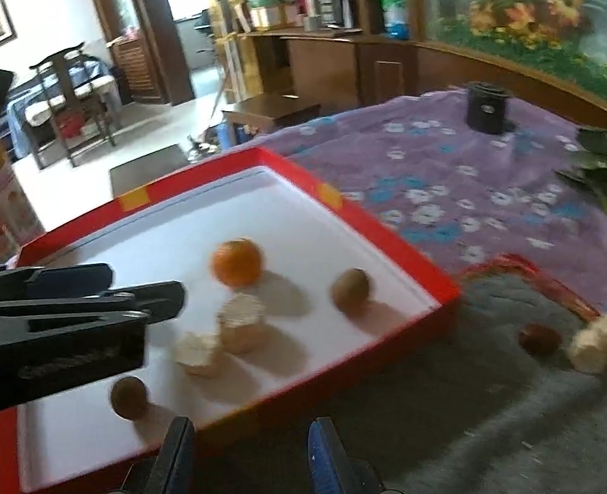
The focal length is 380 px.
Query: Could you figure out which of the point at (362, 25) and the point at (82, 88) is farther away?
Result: the point at (82, 88)
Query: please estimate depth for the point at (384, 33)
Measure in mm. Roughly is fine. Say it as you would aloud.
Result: one thousand three hundred ninety-eight millimetres
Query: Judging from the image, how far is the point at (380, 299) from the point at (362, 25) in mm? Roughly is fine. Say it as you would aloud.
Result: one thousand five hundred eighty-seven millimetres
